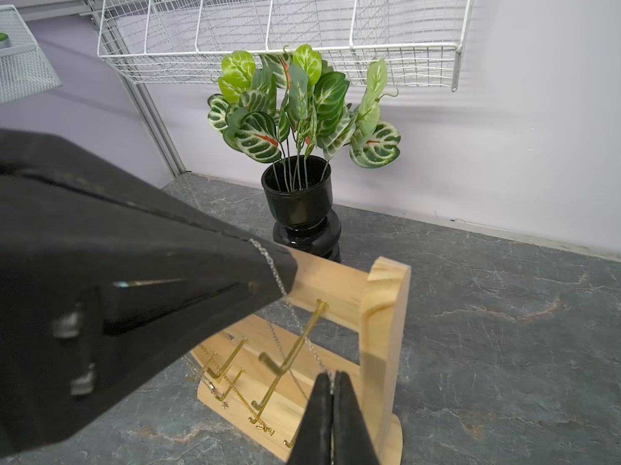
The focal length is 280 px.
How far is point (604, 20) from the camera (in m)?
0.31
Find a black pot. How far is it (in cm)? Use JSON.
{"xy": [308, 222], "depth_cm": 37.0}
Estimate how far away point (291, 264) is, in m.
0.10
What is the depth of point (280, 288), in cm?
9.8
